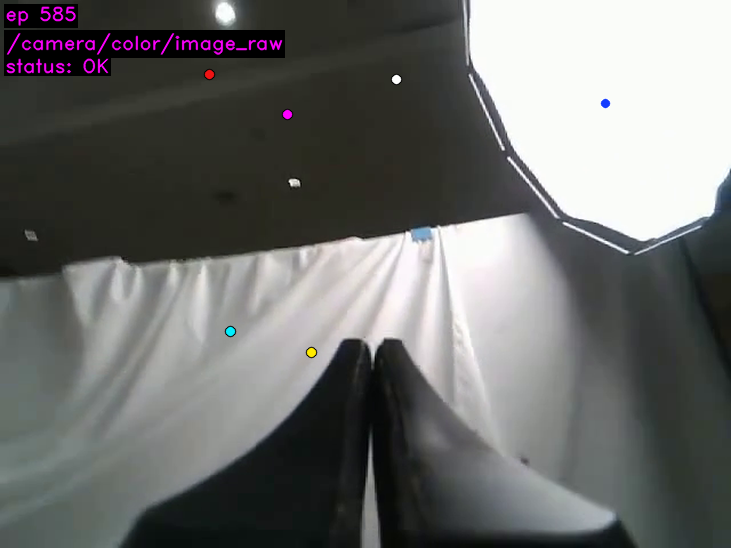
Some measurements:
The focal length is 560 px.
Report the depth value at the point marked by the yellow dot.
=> roughly 1.22 m
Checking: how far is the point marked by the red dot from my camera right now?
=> roughly 3.17 m
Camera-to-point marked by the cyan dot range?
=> roughly 1.28 m
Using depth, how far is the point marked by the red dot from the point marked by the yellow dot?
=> roughly 2.41 m
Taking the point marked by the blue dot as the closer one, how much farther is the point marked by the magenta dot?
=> roughly 2.43 m
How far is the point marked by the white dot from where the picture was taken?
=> roughly 3.15 m
